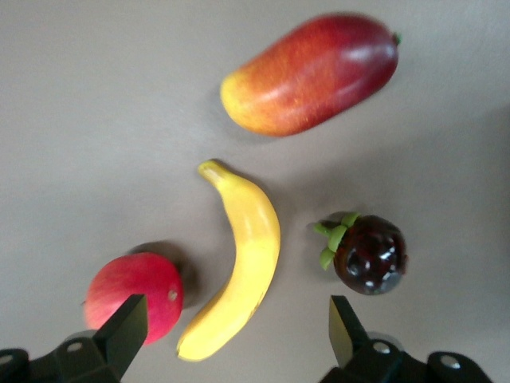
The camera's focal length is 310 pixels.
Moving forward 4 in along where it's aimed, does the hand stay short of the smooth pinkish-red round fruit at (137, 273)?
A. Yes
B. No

B. No

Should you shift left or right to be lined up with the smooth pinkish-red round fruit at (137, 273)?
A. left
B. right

A. left

